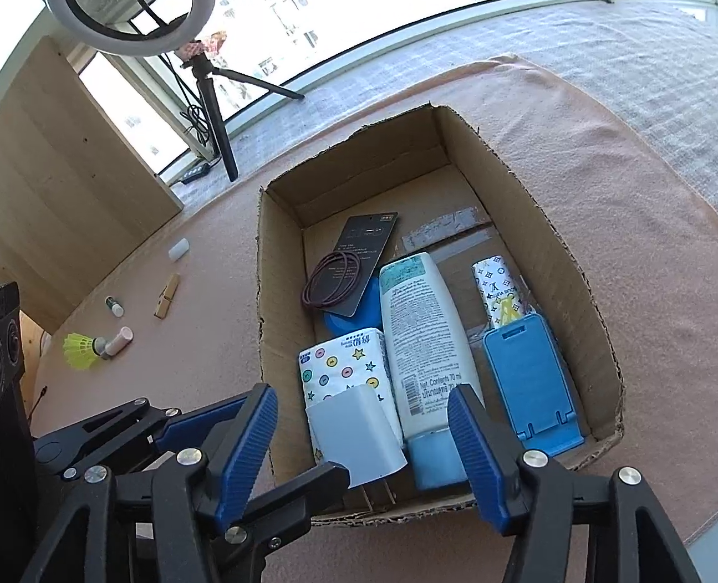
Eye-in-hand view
Out of the point at (186,37) and the point at (342,537), closest to the camera is the point at (342,537).
In this image, the depth of the point at (534,88) is roughly 296 millimeters.
The point at (365,77) is at a depth of 460 millimeters.
In this image, the depth of the point at (520,298) is roughly 190 millimeters.
